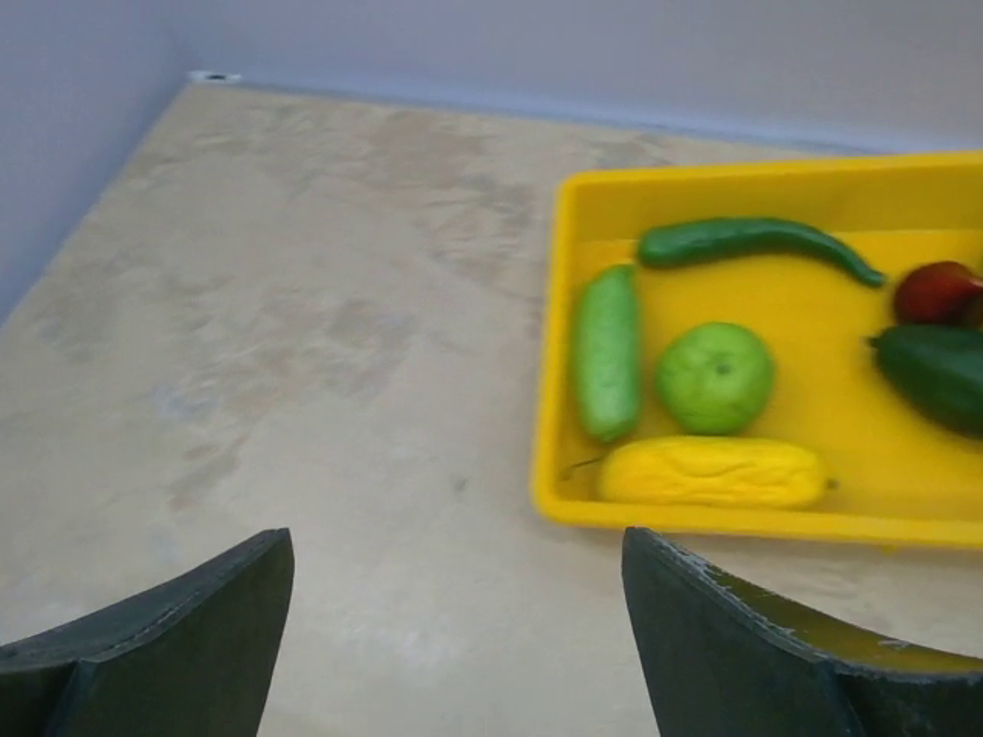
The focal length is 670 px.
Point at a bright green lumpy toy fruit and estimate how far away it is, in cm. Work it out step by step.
Location: (718, 364)
Opposite edges: (656, 378), (773, 378)
Size in pixels = 773 - 656 = 117 px
Physical size ~ 6.4 cm
Distance from the camera = focal length * physical size / size in pixels = 670 * 6.4 / 117 = 36.6 cm
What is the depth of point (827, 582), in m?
0.367
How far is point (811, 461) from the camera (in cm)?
35.3
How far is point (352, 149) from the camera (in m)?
0.620
